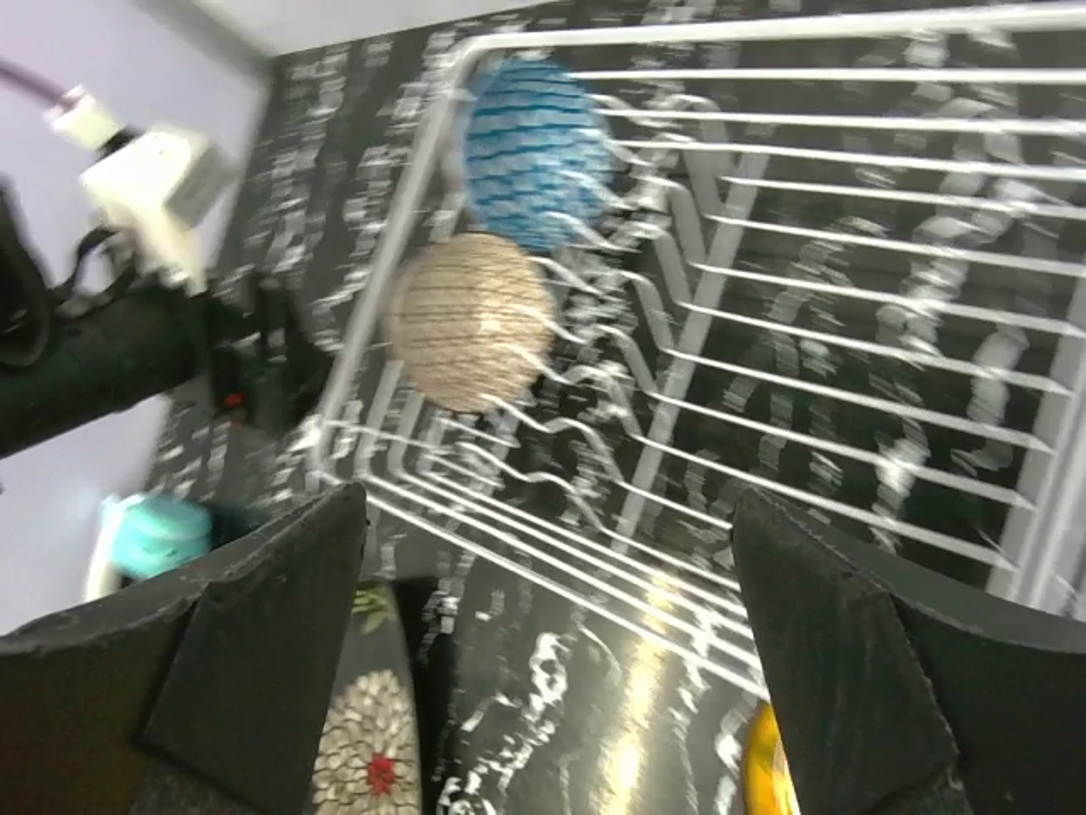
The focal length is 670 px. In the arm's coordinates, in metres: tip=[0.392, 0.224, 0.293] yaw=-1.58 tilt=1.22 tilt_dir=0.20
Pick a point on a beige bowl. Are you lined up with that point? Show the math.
Beige bowl: at (472, 304)
Going straight down, the gripper lands at: (792, 568)
Error right in the image: about -0.176 m
Error up in the image: about 0.180 m
Image right, in the arm's axes = (cos(yaw), sin(yaw)) = (cos(-1.58), sin(-1.58)) = (-0.009, -1.000)
Image up, in the arm's axes = (-sin(yaw), cos(yaw)) = (1.000, -0.009)
Move = error right * image right + error up * image up = -0.176 * (-0.009, -1.000) + 0.180 * (1.000, -0.009) = (0.182, 0.174) m
Goal = tip + move = (0.392, 0.224) + (0.182, 0.174) = (0.574, 0.398) m
Distance to move = sqrt(0.182^2 + 0.174^2) = 0.252 m
Lined up (within 0.02 m)? 0.252 >= 0.02, so no
